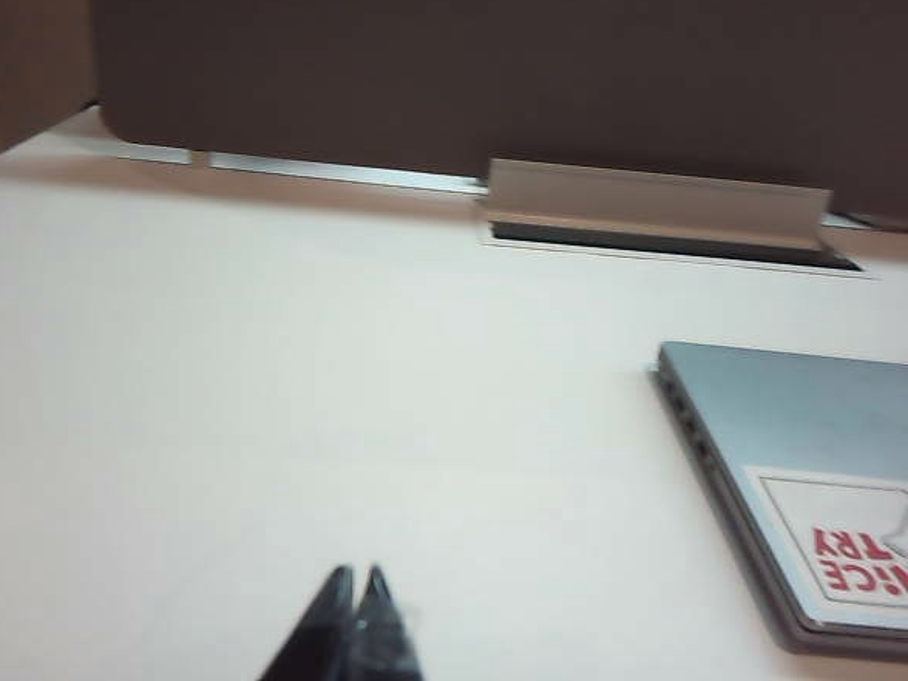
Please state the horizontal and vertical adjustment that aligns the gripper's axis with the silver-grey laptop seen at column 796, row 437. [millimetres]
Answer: Move the gripper 211 mm to the right and 171 mm down.
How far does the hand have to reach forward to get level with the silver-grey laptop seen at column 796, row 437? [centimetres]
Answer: Around 24.5 cm forward.
